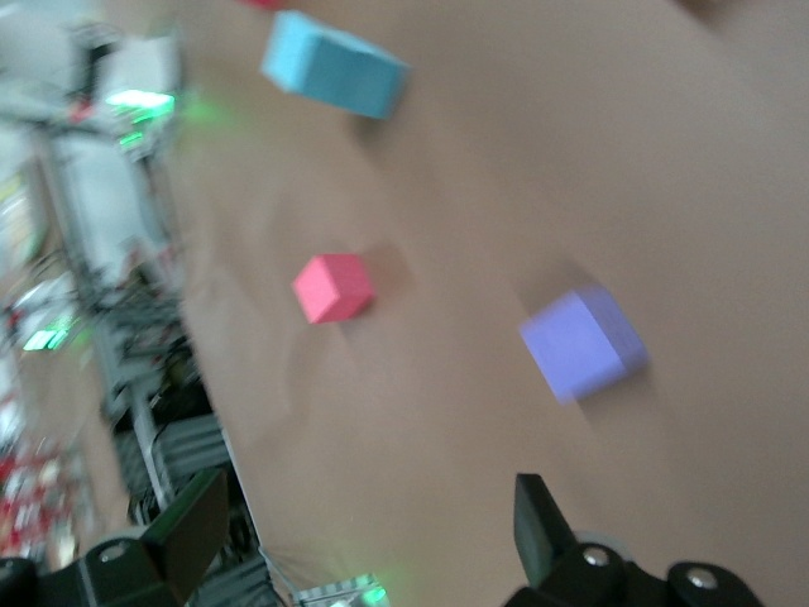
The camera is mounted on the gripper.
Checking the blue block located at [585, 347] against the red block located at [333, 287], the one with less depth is the blue block.
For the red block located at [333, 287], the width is 8.4 centimeters.
